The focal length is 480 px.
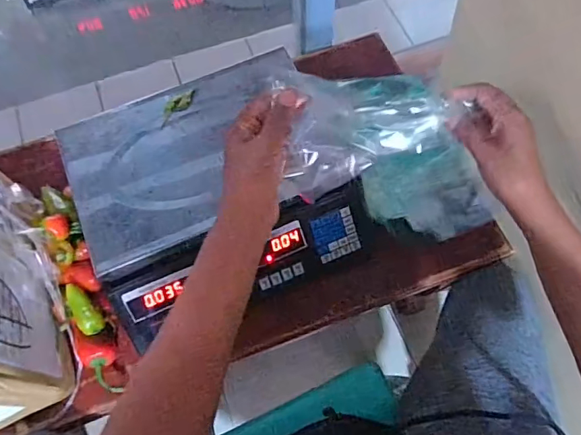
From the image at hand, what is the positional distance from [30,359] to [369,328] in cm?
67.3

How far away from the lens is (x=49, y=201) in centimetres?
64.5

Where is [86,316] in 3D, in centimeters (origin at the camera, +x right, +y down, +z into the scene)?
(-25.3, 12.3, 59.3)

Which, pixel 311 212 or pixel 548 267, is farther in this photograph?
pixel 311 212

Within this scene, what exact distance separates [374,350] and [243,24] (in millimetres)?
2253

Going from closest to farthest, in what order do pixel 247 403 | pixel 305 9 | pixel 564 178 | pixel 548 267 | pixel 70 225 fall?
pixel 548 267 → pixel 564 178 → pixel 70 225 → pixel 305 9 → pixel 247 403

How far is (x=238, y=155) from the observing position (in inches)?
16.09

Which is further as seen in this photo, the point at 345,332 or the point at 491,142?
the point at 345,332

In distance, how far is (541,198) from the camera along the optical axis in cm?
41.7

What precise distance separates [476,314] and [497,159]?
0.242 metres

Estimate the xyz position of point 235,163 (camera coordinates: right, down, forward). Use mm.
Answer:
(-47, -46, 406)

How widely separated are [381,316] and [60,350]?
2.127 ft

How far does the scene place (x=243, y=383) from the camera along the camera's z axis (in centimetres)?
100.2

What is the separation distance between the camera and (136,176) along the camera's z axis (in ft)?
1.984

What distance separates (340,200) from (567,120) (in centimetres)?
27.2

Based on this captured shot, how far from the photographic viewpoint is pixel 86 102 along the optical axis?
121.3 centimetres

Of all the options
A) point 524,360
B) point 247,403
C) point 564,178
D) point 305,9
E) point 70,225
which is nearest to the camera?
point 564,178

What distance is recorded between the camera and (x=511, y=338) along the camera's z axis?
0.575 m

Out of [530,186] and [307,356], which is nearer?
[530,186]

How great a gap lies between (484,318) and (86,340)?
506 mm

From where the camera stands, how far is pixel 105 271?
0.559 meters

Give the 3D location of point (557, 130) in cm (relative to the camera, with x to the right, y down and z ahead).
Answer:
(25.8, -8.5, 46.2)

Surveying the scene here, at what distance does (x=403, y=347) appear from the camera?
40.32 inches
